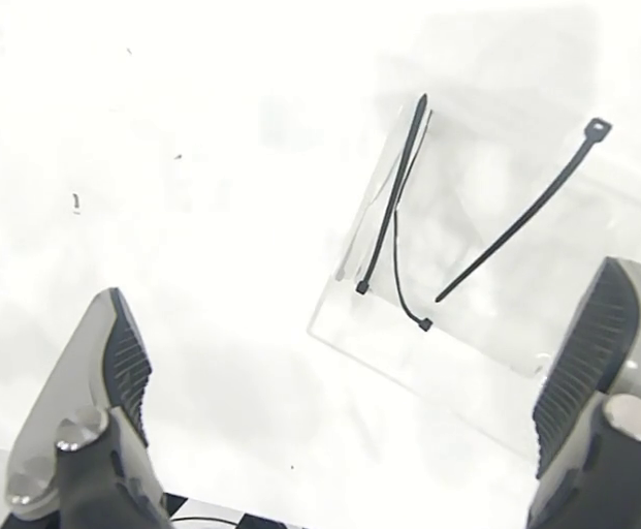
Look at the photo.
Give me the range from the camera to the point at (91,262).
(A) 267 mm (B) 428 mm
A
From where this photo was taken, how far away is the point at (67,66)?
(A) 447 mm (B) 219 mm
B
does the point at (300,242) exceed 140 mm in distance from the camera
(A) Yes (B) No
A
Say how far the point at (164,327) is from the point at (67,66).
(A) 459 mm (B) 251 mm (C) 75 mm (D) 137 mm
D
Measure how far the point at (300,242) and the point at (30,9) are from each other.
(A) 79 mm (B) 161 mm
B
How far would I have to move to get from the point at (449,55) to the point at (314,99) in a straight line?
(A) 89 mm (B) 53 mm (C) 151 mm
B
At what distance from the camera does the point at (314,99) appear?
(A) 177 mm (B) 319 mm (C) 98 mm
A
